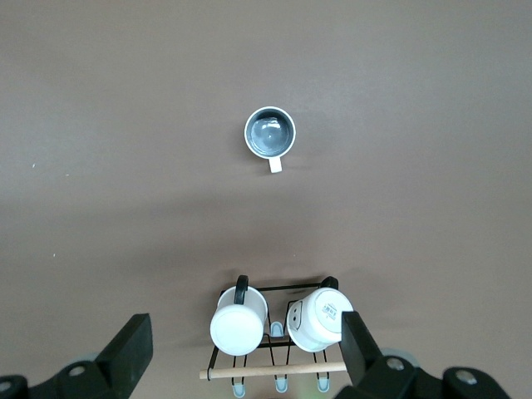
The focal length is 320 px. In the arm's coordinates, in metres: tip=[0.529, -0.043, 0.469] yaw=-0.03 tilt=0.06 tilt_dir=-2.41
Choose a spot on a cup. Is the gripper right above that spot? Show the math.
Cup: pixel (237, 323)
Where the gripper would land: (269, 193)
Error right in the image ≈ -0.050 m
Error up in the image ≈ -0.189 m
Image right, in the arm's axes = (cos(yaw), sin(yaw)) = (cos(-0.03), sin(-0.03)) = (1.000, -0.030)
Image up, in the arm's axes = (-sin(yaw), cos(yaw)) = (0.030, 1.000)
Move = error right * image right + error up * image up = -0.050 * (1.000, -0.030) + (-0.189) * (0.030, 1.000) = (-0.056, -0.188) m
New position = tip + move = (0.529, -0.043) + (-0.056, -0.188) = (0.473, -0.231) m
Distance to move = sqrt((-0.056)^2 + (-0.188)^2) = 0.196 m
Lined up (within 0.02 m)? 0.196 >= 0.02, so no
